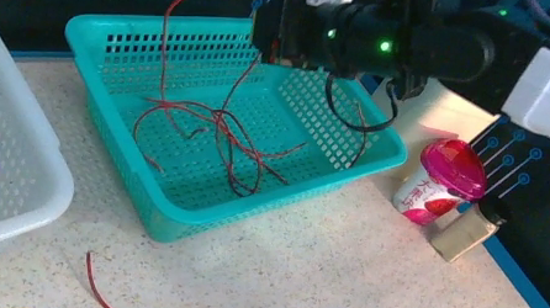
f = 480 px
The horizontal direction the pink-lidded cup must move in the image to reach the teal basket at (301, 115) is left.
The answer for where the teal basket at (301, 115) is vertically in the image relative to the pink-lidded cup is up.
